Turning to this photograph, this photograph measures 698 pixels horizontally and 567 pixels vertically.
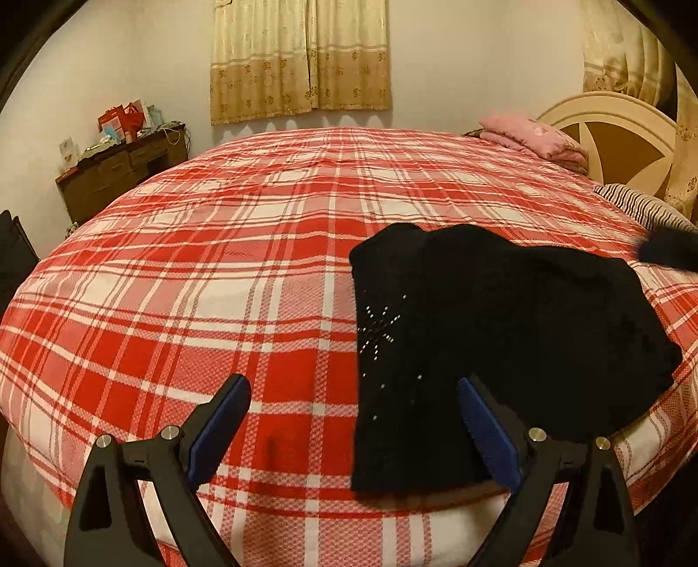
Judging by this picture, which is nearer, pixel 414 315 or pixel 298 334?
pixel 414 315

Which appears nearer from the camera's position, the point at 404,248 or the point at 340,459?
the point at 340,459

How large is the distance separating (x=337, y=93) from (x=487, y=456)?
237.2 cm

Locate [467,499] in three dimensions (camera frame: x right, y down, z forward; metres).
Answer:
(0.062, 0.106, 0.105)

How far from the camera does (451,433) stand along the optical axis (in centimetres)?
10.5

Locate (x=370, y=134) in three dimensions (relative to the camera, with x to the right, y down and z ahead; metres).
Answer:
(0.078, -0.697, 0.969)

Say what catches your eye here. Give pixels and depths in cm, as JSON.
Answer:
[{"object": "bed", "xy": [218, 270], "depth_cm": 22.0}, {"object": "black pants", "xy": [501, 349], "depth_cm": 13.0}]

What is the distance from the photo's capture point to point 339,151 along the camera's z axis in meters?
0.618

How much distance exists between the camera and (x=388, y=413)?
0.116 meters

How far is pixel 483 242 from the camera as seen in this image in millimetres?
165

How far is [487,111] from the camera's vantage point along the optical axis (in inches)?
67.51

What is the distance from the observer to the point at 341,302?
0.624ft

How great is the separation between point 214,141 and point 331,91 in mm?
1154

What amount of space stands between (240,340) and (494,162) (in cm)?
83.2

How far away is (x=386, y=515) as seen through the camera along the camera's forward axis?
10.3cm

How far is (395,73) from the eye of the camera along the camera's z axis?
160.0 centimetres

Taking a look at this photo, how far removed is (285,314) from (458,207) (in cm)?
27.4

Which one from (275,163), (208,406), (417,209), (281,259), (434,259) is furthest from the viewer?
(275,163)
